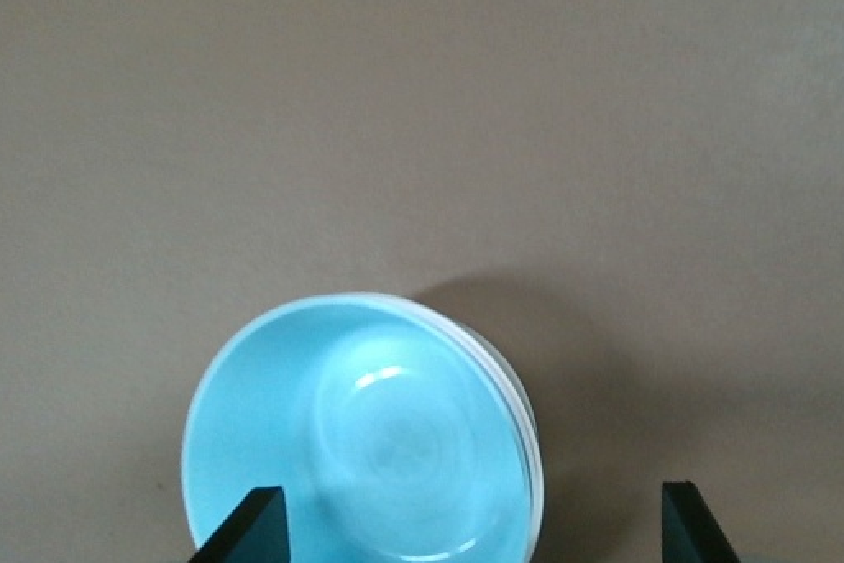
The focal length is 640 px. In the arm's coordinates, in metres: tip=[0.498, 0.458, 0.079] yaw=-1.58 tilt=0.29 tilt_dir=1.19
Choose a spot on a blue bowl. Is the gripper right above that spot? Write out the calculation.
Blue bowl: pixel (366, 402)
Where the gripper would land: (525, 440)
Error right in the image ~ -0.062 m
Error up in the image ~ 0.008 m
Image right, in the arm's axes = (cos(yaw), sin(yaw)) = (cos(-1.58), sin(-1.58)) = (-0.009, -1.000)
Image up, in the arm's axes = (-sin(yaw), cos(yaw)) = (1.000, -0.009)
Move = error right * image right + error up * image up = -0.062 * (-0.009, -1.000) + 0.008 * (1.000, -0.009) = (0.009, 0.062) m
Goal = tip + move = (0.498, 0.458) + (0.009, 0.062) = (0.507, 0.520) m
Distance to move = sqrt(0.009**2 + 0.062**2) = 0.063 m
Lined up (within 0.02 m)? 0.063 >= 0.02, so no
